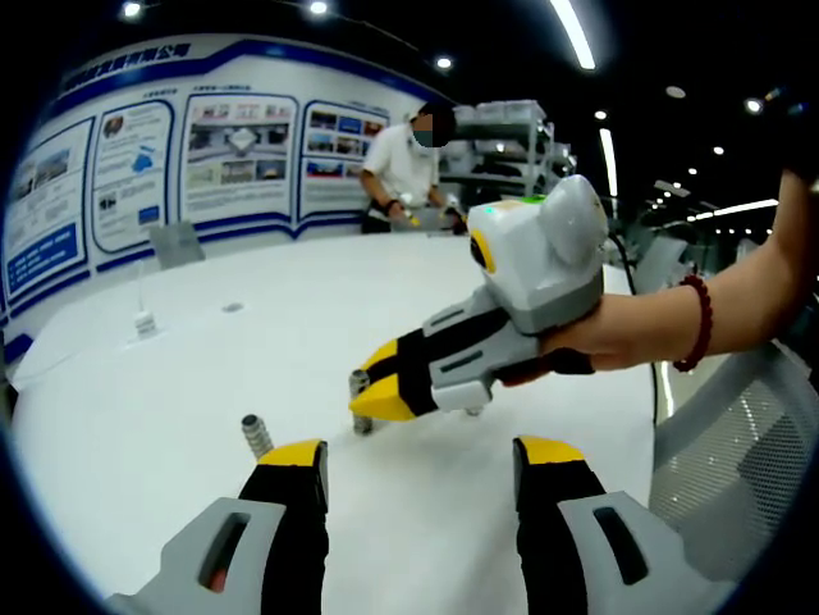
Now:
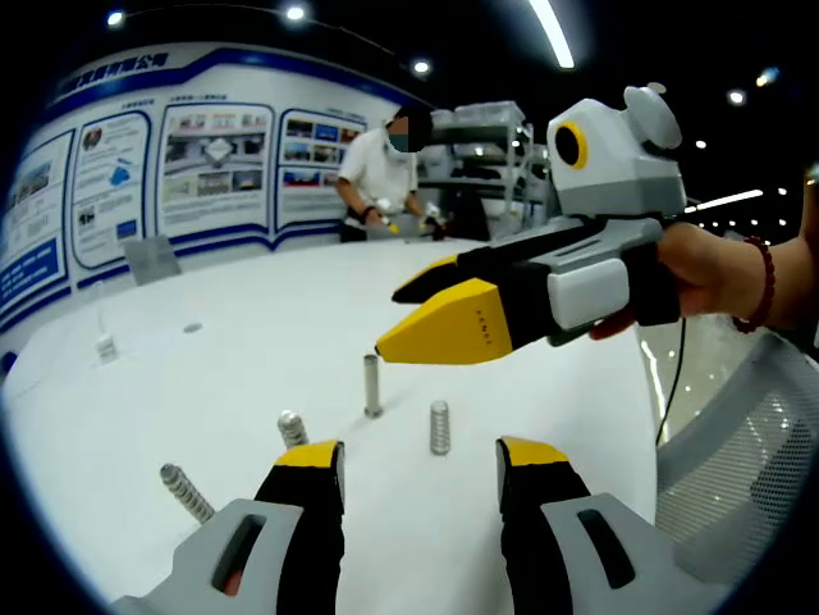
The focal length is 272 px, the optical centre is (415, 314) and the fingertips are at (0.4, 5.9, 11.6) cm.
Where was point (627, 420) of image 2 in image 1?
[630, 402]
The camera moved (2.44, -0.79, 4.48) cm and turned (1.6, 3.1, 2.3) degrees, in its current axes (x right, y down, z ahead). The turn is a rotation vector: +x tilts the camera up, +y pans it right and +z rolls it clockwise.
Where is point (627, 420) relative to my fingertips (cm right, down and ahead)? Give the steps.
Same point in image 1: (630, 402)
Lens distortion: too large to triangulate
Estimated depth ~ 20.3 cm
Right of the camera ~ 22.2 cm
Down from the camera ~ 11.2 cm
Offset = (right, down, depth) - fingertips = (22.2, 11.2, 20.3) - (0.4, 5.9, 11.6) = (21.8, 5.3, 8.7) cm
Between the fingers? no
